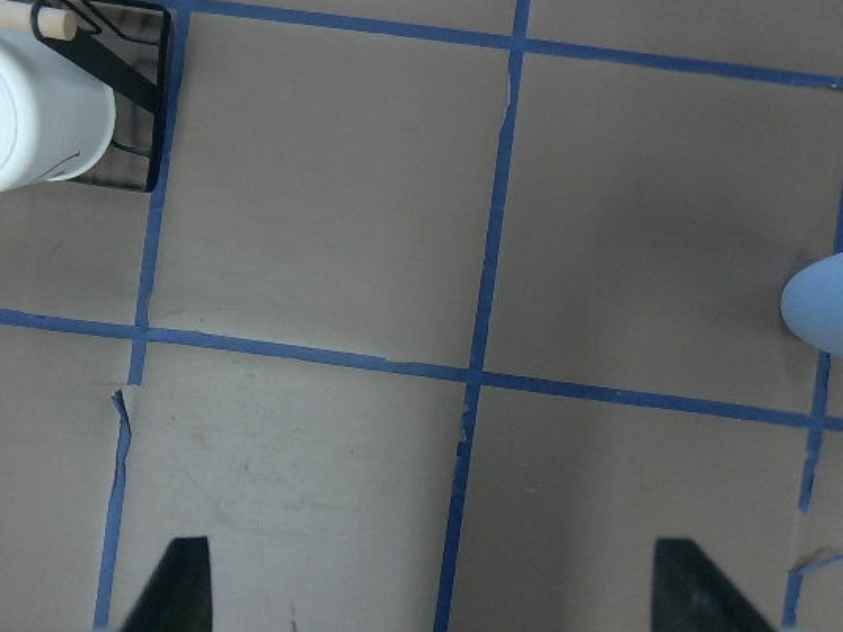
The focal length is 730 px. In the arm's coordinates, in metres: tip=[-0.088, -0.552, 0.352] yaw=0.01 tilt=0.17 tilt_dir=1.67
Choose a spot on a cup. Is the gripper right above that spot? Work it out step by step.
Cup: pixel (829, 306)
Going straight down, the gripper lands at: (400, 402)
Gap right in the image ~ 0.257 m
Gap up in the image ~ 0.058 m
Image right, in the arm's axes = (cos(yaw), sin(yaw)) = (cos(0.01), sin(0.01)) = (1.000, 0.010)
Image up, in the arm's axes = (-sin(yaw), cos(yaw)) = (-0.010, 1.000)
Move = gap right * image right + gap up * image up = 0.257 * (1.000, 0.010) + 0.058 * (-0.010, 1.000) = (0.256, 0.061) m
Goal = tip + move = (-0.088, -0.552) + (0.256, 0.061) = (0.168, -0.491) m
Length of the move = sqrt(0.256**2 + 0.061**2) = 0.263 m
Lined up (within 0.02 m)? 0.263 >= 0.02, so no
